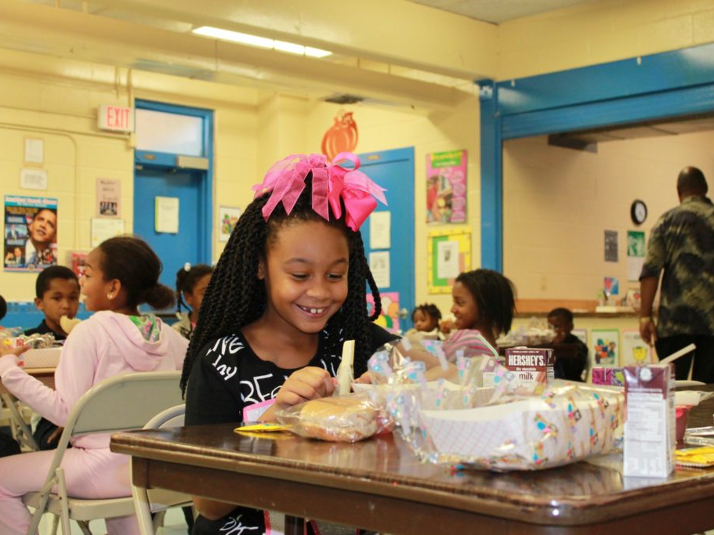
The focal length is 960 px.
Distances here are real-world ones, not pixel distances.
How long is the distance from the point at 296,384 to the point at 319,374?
4cm

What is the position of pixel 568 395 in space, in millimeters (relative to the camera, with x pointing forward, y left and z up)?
(970, -214, -130)

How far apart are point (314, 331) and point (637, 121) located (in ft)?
15.4

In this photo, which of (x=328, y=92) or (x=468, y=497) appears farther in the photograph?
(x=328, y=92)

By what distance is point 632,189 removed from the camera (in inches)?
308

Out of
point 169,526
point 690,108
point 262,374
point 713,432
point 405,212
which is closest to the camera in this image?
point 713,432

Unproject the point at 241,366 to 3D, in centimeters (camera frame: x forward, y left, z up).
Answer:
(163, 20, -17)

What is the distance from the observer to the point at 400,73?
7.09 m

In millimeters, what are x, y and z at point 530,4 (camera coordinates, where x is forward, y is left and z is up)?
(6174, -1117, 1698)

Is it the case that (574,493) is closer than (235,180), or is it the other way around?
(574,493)

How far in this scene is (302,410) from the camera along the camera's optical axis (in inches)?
47.8

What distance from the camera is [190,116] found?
7.67 metres

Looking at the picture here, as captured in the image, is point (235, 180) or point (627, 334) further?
point (235, 180)

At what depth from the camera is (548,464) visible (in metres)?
0.90

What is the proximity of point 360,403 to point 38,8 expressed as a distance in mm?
4460

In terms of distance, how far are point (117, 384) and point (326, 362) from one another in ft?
2.57

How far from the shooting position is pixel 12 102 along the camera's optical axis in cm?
652

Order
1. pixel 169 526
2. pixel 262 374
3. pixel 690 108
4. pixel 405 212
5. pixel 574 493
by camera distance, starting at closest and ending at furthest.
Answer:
pixel 574 493 < pixel 262 374 < pixel 169 526 < pixel 690 108 < pixel 405 212

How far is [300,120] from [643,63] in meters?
3.14

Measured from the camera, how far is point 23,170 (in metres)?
6.50

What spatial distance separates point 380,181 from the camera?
7389mm

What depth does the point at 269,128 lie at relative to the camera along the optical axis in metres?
7.96

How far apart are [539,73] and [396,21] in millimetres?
1072
